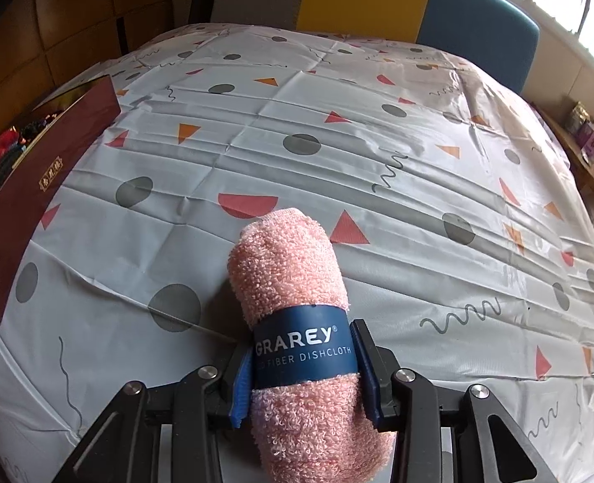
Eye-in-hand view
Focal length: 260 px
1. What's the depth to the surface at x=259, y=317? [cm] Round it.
10 cm
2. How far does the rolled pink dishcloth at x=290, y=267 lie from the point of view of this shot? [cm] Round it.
10 cm
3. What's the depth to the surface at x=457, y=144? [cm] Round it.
24 cm
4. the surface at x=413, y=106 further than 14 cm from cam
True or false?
true
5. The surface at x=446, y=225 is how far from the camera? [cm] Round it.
17 cm
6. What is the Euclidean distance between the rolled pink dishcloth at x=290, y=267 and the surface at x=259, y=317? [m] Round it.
0.02 m
